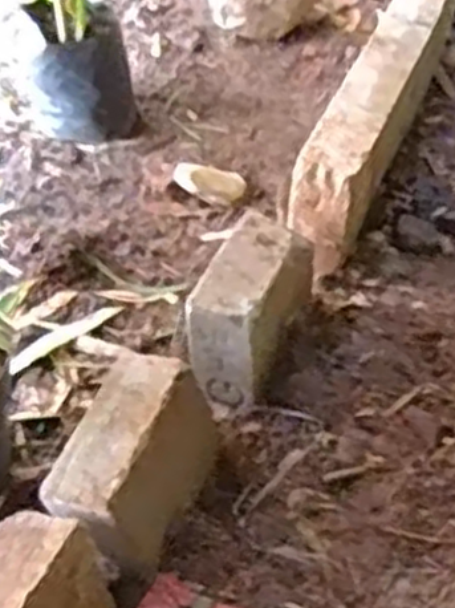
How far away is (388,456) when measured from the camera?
96.6 cm

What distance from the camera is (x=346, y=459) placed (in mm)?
963

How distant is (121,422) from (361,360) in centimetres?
32.8

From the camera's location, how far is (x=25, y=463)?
972 millimetres

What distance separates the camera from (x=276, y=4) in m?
1.57

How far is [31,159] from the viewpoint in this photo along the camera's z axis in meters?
1.37

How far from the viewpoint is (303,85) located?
149.9 centimetres

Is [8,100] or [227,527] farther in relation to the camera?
[8,100]

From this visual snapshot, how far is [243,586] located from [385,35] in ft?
2.56

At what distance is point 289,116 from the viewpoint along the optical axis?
56.93 inches

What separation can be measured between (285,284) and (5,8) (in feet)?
2.87

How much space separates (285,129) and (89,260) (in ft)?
1.30

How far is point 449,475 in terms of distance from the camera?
942 mm

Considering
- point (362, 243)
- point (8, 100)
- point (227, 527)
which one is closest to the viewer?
point (227, 527)

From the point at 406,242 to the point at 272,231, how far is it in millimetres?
256

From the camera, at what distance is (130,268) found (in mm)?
1217

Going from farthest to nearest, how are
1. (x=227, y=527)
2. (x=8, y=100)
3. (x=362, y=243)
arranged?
(x=8, y=100) > (x=362, y=243) > (x=227, y=527)

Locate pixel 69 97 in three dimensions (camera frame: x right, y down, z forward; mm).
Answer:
(-215, -279, 1349)

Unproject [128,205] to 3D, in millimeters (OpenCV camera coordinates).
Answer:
(-132, -130, 1300)

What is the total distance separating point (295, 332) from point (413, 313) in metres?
0.16

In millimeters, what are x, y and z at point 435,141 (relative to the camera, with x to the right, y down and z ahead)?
(296, -228, 1362)
